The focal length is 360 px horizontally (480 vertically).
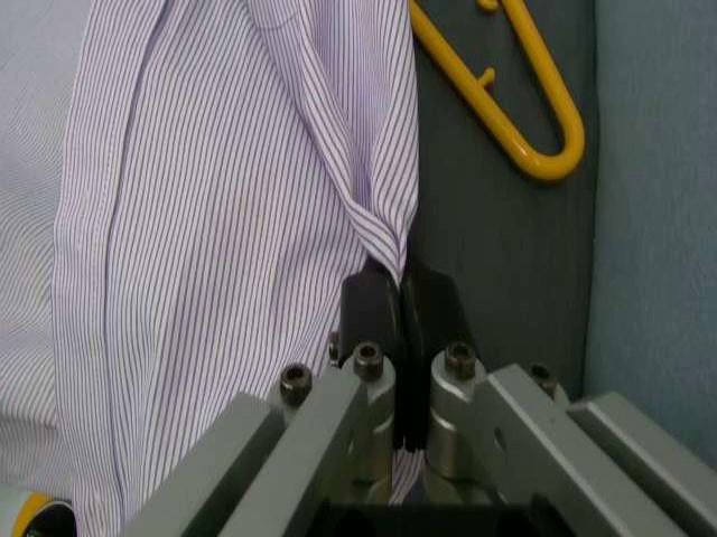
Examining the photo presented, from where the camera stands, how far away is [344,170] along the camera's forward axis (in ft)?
0.454

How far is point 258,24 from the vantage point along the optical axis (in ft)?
0.552

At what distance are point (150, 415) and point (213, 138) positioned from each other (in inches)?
3.63

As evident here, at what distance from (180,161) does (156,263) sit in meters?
0.036

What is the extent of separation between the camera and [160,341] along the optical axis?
0.148 m

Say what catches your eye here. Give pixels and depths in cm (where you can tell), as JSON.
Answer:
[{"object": "yellow hanger", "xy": [553, 86]}, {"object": "striped lilac shirt", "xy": [224, 168], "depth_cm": 15.9}]

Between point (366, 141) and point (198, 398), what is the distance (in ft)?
0.339

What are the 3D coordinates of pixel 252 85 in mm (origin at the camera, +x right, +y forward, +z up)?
(-47, 166, 64)

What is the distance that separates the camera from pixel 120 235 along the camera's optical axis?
6.16 inches

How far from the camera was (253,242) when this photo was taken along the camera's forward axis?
15.5 centimetres

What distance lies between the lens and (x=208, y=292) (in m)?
0.153

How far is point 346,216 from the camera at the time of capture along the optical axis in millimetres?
149

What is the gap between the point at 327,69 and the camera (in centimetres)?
15.5

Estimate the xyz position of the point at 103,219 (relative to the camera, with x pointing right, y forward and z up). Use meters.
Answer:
(-0.111, 0.159, 0.017)

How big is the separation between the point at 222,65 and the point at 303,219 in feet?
0.228
